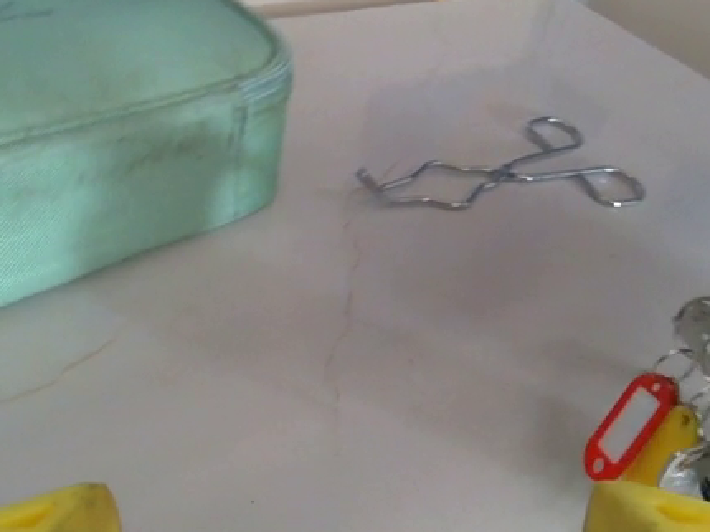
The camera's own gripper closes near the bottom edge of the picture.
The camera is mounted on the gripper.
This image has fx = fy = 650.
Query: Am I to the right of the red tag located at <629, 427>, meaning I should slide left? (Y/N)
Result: N.
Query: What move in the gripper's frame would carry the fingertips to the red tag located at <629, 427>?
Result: Right by 11.2cm, down by 9.3cm, forward by 13.6cm.
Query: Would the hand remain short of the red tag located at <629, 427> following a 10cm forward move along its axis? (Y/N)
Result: Y.
